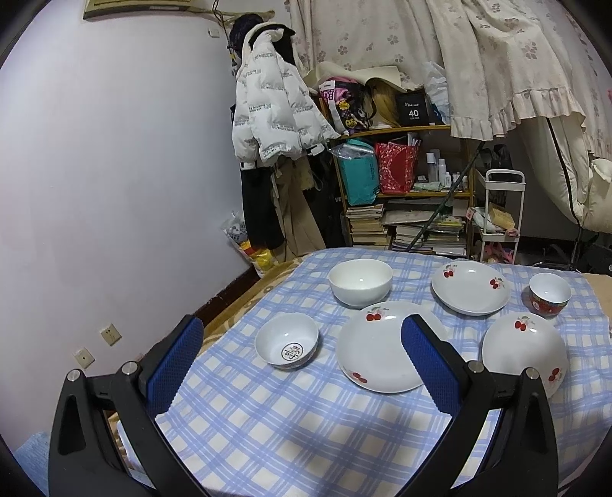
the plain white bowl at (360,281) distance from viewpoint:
52.4 cm
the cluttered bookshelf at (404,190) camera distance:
106.1 cm
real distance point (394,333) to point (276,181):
96.5 cm
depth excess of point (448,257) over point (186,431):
81.1 cm
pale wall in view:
yes
